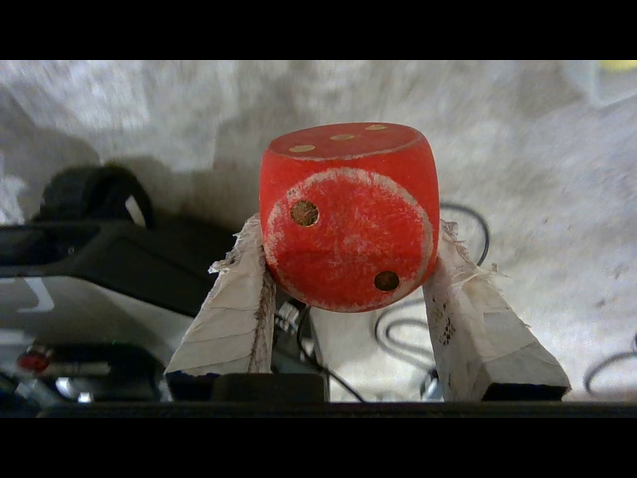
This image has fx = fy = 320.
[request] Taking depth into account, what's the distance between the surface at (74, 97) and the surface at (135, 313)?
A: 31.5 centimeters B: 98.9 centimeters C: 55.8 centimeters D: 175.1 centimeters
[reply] A
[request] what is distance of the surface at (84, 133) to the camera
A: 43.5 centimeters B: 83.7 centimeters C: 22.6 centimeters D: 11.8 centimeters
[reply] A
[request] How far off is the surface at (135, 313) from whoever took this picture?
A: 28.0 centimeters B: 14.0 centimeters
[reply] A
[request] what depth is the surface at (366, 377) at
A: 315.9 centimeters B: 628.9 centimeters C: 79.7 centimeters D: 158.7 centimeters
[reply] C
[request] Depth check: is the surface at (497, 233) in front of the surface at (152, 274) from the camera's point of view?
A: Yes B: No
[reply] B
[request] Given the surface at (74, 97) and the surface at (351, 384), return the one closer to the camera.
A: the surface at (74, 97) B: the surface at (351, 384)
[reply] A
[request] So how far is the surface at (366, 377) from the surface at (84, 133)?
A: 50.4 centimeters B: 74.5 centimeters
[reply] B
